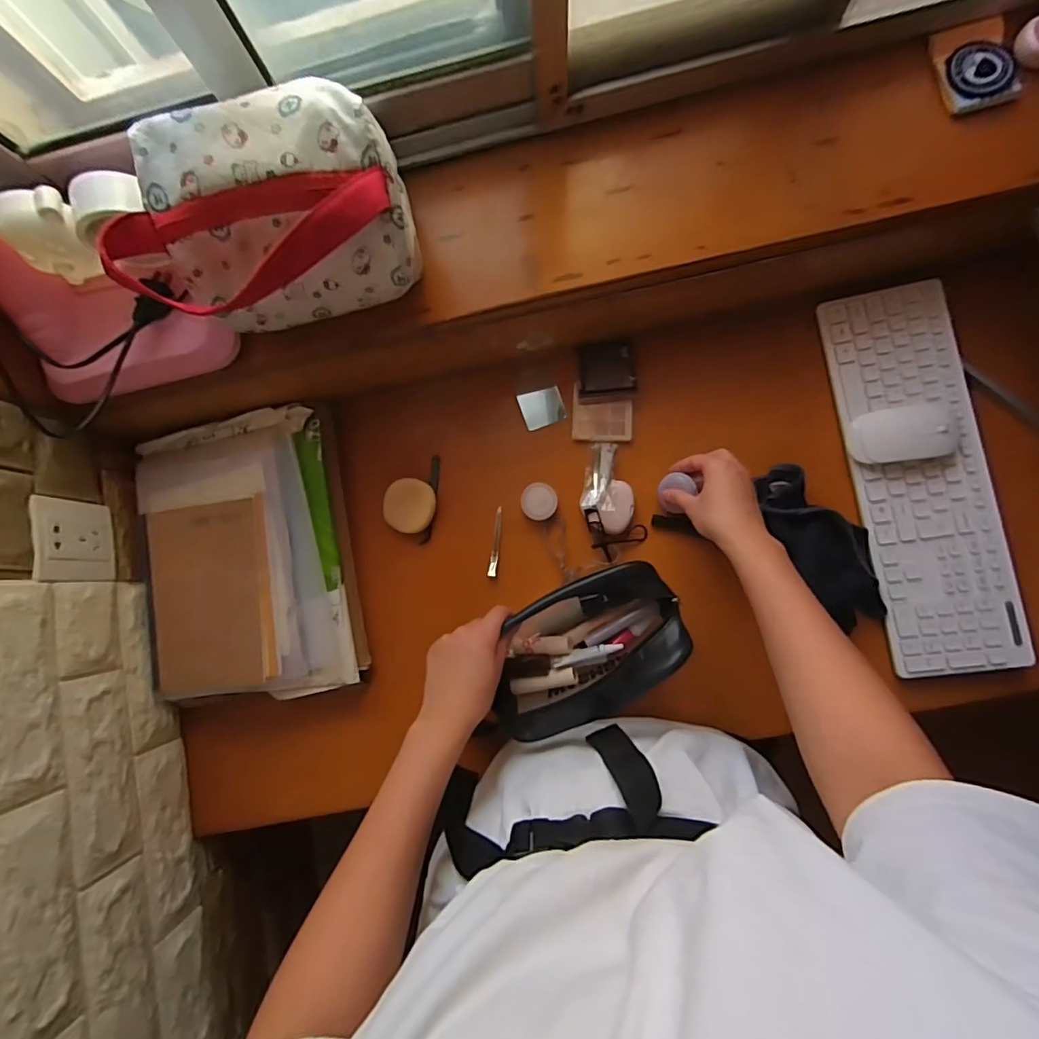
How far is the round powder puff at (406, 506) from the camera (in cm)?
64.0
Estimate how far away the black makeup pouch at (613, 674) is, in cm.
54.3
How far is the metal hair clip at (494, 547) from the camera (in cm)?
63.4
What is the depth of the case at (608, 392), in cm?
63.5
